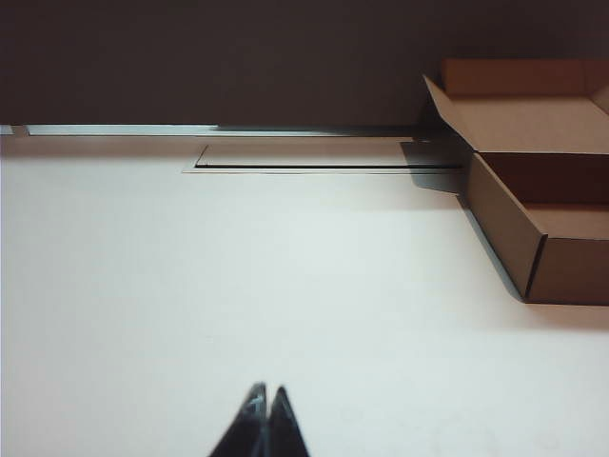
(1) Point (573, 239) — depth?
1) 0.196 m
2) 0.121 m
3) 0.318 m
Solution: 3
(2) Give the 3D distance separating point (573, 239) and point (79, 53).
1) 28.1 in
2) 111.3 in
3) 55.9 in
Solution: 1
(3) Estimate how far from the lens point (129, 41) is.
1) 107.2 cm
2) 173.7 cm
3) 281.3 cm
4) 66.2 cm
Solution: 4
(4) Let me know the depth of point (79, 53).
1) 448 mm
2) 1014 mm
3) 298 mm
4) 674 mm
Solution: 4
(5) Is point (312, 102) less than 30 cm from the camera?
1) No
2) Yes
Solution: 1
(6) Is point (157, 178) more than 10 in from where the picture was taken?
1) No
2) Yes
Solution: 2
